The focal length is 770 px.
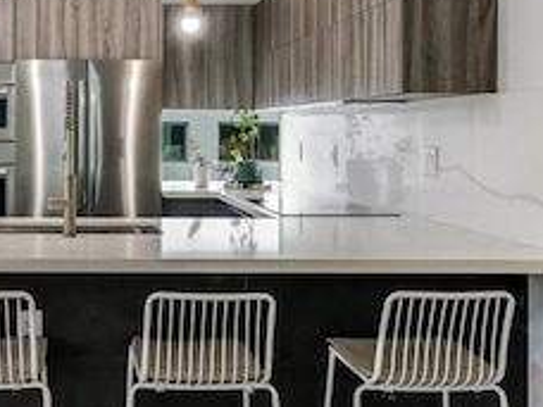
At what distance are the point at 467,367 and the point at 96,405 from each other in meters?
1.16

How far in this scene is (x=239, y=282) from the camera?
8.75ft

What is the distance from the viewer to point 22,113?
14.7ft

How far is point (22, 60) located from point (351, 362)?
2.98 metres

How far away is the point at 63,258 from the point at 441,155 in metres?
1.81

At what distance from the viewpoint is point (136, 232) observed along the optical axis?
3.11 meters

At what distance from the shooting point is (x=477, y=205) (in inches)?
124

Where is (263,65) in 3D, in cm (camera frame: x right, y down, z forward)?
(-7, -90, 506)

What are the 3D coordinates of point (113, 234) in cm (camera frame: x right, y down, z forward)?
(-61, 12, 293)

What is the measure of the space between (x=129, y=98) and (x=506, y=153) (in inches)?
94.8

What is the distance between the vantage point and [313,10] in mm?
3901

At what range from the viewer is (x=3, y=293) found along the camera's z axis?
2060 mm

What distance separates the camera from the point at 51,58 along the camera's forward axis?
4556 mm

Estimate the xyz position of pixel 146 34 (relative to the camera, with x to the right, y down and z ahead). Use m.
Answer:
(-0.78, -1.06, 4.71)

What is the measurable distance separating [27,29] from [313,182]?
6.58ft

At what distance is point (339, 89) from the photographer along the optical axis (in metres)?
3.57

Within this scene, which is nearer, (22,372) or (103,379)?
(22,372)

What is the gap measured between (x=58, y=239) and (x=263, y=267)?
79 cm

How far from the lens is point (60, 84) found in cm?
451
